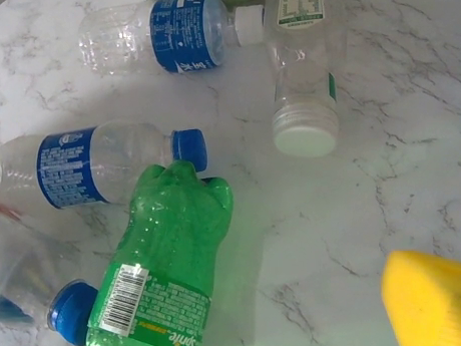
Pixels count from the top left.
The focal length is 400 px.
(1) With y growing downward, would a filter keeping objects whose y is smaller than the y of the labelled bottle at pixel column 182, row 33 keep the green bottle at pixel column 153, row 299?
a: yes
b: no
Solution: b
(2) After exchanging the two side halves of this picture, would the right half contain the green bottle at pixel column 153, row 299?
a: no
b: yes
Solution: b
